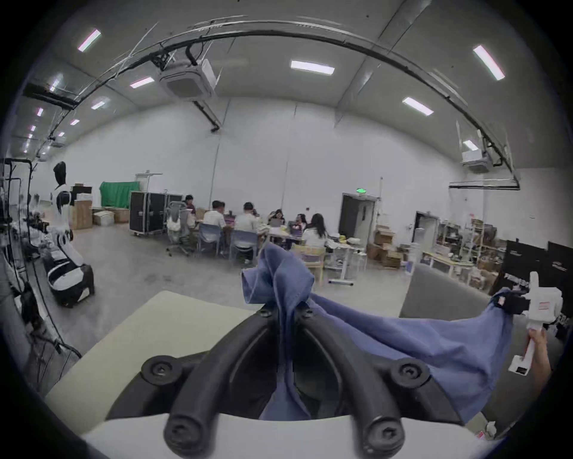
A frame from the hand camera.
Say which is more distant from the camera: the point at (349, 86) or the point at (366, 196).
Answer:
Farther: the point at (366, 196)
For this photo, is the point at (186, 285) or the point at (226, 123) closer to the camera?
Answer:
Looks like the point at (186, 285).
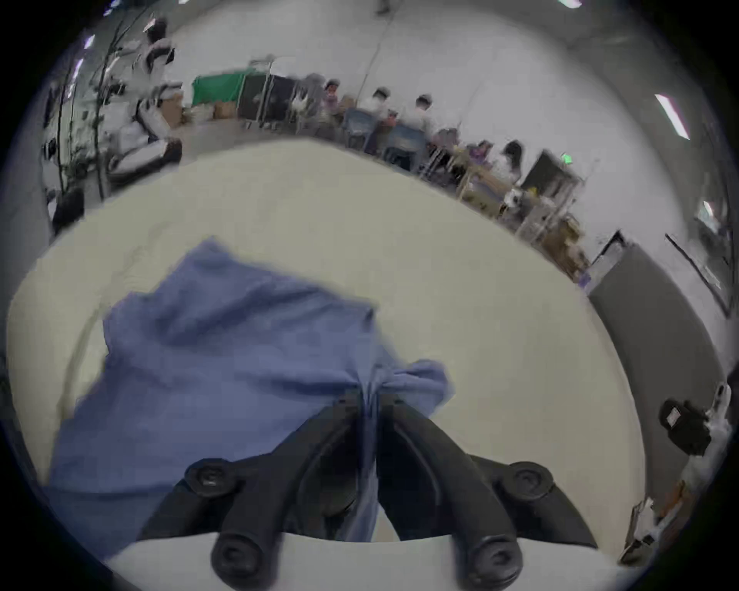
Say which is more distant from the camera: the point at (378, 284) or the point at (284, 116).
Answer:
Farther: the point at (284, 116)
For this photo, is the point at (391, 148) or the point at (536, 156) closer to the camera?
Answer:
Looks like the point at (391, 148).
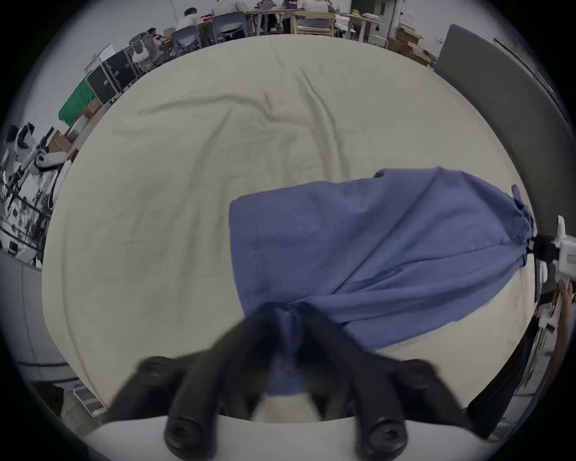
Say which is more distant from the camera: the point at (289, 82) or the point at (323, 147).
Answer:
Farther: the point at (289, 82)
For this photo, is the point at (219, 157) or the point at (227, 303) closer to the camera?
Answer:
Looks like the point at (227, 303).
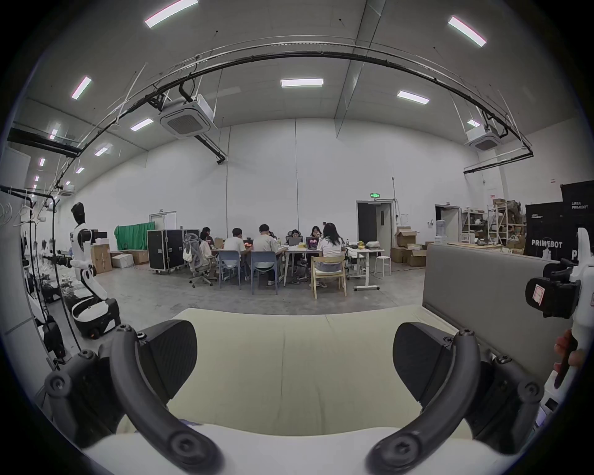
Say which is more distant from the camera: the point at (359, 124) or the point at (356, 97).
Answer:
Farther: the point at (359, 124)
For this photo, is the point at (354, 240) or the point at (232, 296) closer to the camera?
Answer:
Looks like the point at (232, 296).
